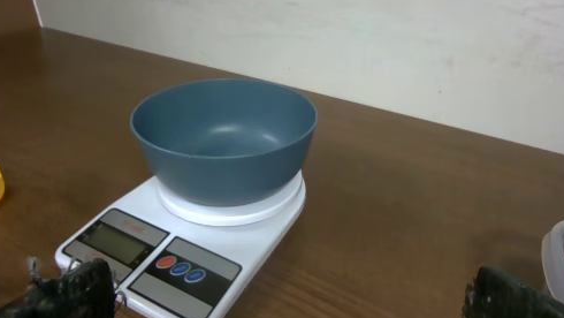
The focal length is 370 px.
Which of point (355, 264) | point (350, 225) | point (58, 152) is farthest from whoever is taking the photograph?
point (58, 152)

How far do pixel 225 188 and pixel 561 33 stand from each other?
0.480 metres

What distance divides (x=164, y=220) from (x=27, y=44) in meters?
0.740

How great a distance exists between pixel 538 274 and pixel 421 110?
1.069ft

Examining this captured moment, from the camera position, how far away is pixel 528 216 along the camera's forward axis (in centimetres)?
40.3

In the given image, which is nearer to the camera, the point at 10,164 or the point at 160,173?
the point at 160,173

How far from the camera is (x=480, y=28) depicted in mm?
506

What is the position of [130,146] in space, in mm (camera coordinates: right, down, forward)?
(-194, -16, 486)

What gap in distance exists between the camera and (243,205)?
331mm

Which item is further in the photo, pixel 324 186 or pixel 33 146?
pixel 33 146

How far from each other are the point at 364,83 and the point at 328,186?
262 mm

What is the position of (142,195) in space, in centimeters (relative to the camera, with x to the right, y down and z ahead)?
(-13.3, 3.4, 36.5)

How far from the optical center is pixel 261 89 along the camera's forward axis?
1.353ft

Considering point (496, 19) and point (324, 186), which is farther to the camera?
point (496, 19)

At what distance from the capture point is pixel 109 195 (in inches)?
15.74

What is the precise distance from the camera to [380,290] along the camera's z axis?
0.311m

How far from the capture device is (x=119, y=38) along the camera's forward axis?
852 millimetres

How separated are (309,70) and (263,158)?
0.413 metres

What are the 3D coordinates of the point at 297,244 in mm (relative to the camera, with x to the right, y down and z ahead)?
(15, 80, 352)

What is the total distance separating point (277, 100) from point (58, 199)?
0.816 feet

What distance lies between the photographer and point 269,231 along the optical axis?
0.332 metres

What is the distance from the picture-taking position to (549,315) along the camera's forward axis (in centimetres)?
6.7

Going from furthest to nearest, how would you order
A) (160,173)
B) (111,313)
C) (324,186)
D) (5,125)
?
(5,125) → (324,186) → (160,173) → (111,313)
